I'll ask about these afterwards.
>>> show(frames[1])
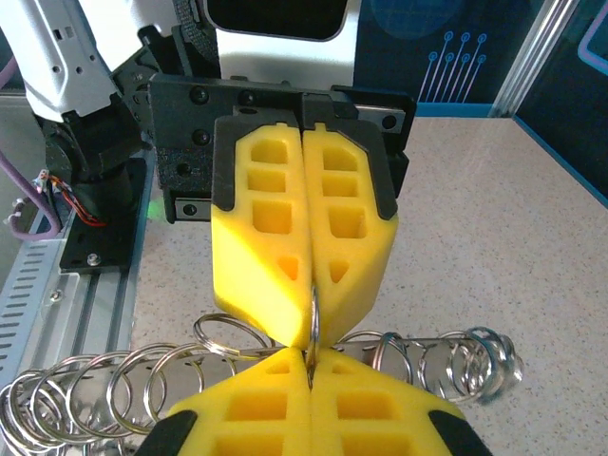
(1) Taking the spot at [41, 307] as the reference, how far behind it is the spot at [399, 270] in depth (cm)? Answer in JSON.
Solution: {"answer_cm": 8.9}
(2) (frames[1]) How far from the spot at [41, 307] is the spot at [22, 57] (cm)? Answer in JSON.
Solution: {"answer_cm": 23.0}
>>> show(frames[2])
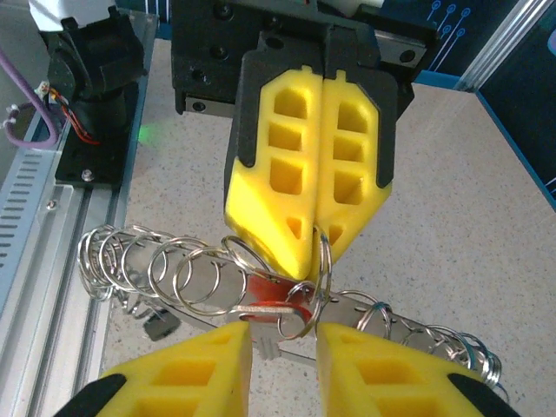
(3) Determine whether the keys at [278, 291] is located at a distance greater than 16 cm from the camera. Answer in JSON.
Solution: {"answer": false}
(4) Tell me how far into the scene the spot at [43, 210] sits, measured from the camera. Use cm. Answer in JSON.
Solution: {"answer_cm": 36.7}
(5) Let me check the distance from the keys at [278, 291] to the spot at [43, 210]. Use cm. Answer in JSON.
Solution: {"answer_cm": 36.4}
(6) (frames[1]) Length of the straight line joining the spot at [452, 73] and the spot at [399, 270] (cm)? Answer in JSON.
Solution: {"answer_cm": 53.4}
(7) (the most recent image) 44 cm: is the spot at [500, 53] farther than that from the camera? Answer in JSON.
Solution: {"answer": true}
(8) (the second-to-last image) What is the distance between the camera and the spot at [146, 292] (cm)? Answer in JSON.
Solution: {"answer_cm": 39.4}
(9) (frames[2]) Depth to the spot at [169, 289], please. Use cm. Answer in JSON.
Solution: {"answer_cm": 11.9}
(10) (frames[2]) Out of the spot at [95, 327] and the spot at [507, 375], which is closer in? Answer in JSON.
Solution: {"answer": "spot at [95, 327]"}
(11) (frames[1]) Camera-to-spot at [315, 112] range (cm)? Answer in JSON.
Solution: {"answer_cm": 12.4}
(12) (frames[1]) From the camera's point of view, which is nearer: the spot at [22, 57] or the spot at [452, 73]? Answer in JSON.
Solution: {"answer": "spot at [22, 57]"}
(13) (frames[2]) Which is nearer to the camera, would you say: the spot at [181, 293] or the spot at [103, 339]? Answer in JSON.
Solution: {"answer": "spot at [181, 293]"}
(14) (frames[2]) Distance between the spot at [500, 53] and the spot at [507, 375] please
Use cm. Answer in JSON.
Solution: {"answer_cm": 70.3}
